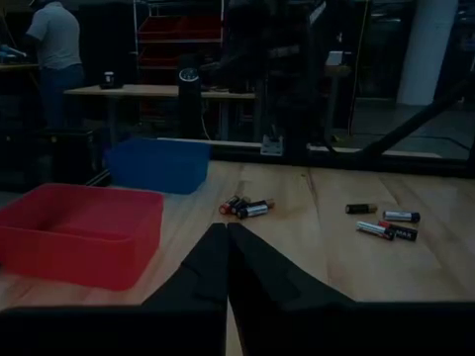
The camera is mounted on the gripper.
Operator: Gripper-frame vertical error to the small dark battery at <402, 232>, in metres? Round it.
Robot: Move 0.16 m down.
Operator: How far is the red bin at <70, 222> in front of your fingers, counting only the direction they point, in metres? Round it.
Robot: Close to 0.30 m.
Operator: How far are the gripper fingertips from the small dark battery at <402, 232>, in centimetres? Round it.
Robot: I'd put it at 44 cm.
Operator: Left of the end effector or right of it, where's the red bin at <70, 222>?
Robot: Left for the red bin at <70, 222>.
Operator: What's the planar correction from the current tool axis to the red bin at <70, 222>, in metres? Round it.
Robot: Move the gripper 0.19 m left and 0.15 m down.
